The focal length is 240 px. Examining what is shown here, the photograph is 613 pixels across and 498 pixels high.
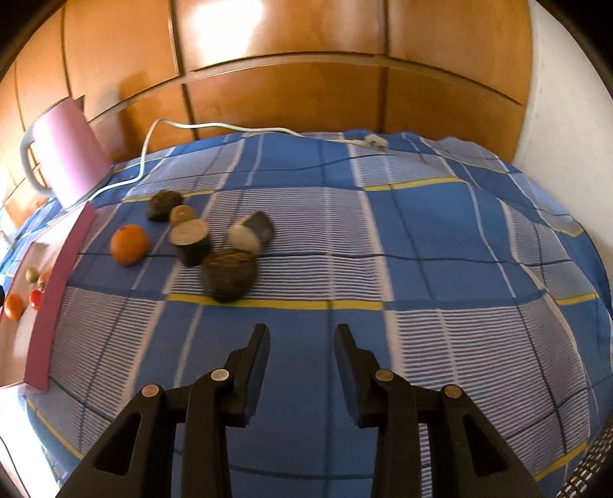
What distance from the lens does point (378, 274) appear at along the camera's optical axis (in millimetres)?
173

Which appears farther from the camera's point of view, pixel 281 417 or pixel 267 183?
pixel 267 183

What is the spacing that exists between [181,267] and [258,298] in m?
0.08

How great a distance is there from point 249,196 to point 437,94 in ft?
1.41

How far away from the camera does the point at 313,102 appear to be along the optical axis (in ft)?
1.21

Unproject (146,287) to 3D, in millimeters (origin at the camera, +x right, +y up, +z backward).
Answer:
(-136, -17, -175)

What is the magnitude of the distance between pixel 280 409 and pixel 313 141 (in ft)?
1.03

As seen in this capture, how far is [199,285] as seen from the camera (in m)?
0.17

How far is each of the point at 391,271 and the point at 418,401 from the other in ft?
0.40

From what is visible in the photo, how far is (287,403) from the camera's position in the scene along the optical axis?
0.12 metres

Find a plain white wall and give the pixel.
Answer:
[566,126]

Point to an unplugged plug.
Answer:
(376, 142)

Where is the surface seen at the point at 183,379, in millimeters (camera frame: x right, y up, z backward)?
(-74, -70, -123)

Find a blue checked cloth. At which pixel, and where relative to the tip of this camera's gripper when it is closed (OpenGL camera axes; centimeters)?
(440, 238), offset (13.4, 6.5, -6.9)

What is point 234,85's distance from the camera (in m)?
0.34

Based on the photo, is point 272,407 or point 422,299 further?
point 422,299

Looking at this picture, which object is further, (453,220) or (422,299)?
(453,220)

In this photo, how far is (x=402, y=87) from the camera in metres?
0.32

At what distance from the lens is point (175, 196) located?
0.24 m

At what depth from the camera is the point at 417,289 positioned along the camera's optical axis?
6.37 inches
